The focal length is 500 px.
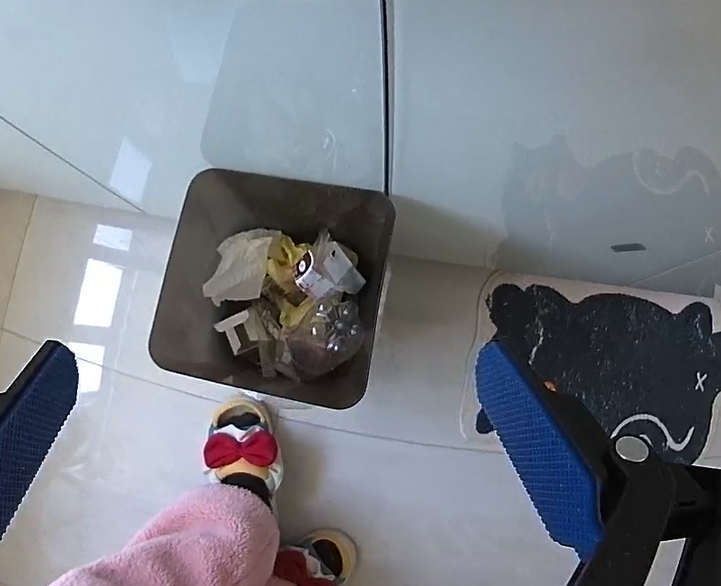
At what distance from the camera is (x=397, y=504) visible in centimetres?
75.8

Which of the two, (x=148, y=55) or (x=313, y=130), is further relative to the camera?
(x=313, y=130)

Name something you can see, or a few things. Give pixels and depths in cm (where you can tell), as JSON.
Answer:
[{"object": "dark square trash bin", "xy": [186, 323], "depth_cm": 46.4}, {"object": "clear plastic bottle", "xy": [338, 332]}]

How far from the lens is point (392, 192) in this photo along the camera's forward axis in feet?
1.44

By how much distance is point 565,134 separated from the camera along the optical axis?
0.28 meters

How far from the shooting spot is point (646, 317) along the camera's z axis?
76.3 centimetres

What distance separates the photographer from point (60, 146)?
446 mm

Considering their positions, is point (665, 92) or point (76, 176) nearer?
point (665, 92)

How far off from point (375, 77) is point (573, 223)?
0.29 metres

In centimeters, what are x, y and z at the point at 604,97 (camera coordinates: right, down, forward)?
(13.5, -9.6, 22.7)

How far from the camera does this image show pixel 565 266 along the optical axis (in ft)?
2.08

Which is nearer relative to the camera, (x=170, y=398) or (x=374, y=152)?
(x=374, y=152)

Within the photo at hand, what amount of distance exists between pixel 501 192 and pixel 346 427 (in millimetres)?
498

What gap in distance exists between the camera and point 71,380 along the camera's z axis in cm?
9.2

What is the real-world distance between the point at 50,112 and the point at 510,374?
0.43 metres

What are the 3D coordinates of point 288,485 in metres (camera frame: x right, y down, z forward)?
(-0.106, 0.319, 0.767)

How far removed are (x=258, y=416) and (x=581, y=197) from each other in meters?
0.58

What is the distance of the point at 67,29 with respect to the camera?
0.21 metres
